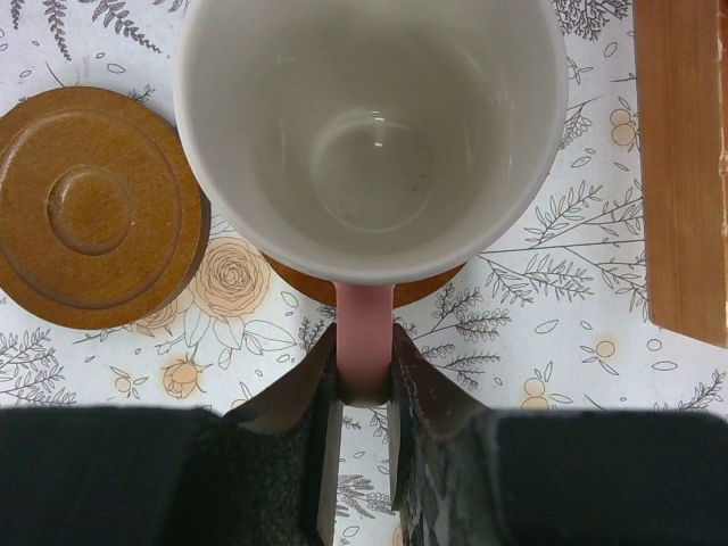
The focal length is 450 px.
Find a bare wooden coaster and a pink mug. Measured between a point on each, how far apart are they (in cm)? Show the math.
Bare wooden coaster: pixel (105, 209), depth ~ 20.4 cm
Pink mug: pixel (372, 139), depth ~ 16.2 cm
Offset in the image plane ~ 12.5 cm
Depth offset = 20.4 - 16.2 = 4.2 cm
Straight-line distance = sqrt(offset in the image plane**2 + depth offset**2) = sqrt(12.5**2 + 4.2**2) = 13.2 cm
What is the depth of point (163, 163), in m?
0.20
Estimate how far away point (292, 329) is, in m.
0.21
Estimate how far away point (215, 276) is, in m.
0.21
